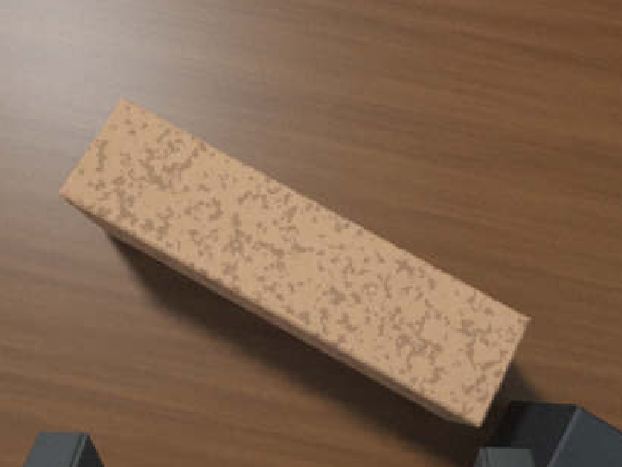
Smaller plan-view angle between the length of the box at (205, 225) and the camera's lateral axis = 29°
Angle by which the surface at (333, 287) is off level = 0°
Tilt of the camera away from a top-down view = 13°
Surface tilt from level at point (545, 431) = 90°
